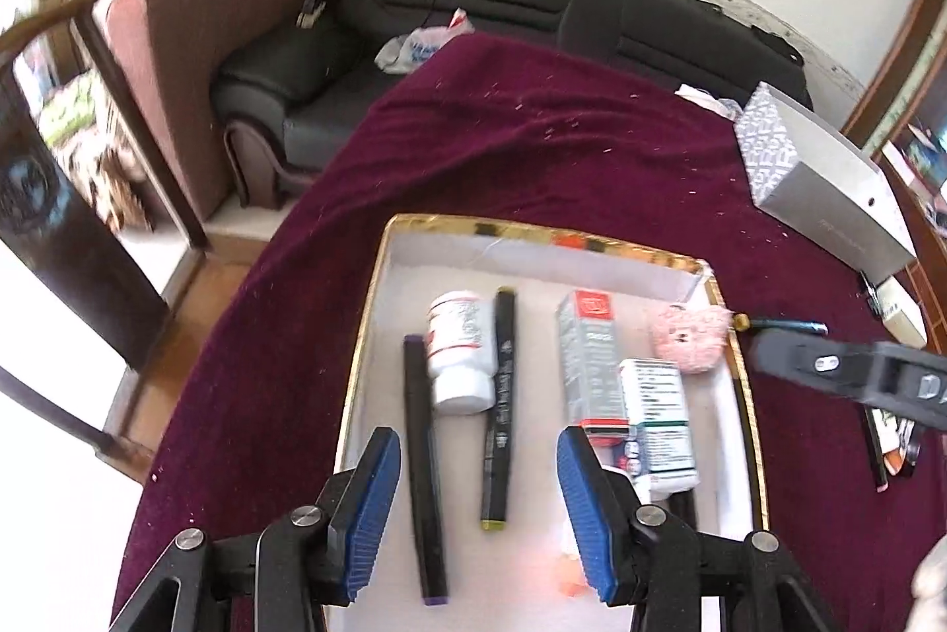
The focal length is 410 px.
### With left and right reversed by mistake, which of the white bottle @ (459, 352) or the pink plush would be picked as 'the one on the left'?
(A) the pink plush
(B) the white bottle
A

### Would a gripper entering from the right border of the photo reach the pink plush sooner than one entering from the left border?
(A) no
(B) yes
B

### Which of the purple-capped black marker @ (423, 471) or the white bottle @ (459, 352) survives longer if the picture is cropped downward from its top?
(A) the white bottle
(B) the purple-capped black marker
B

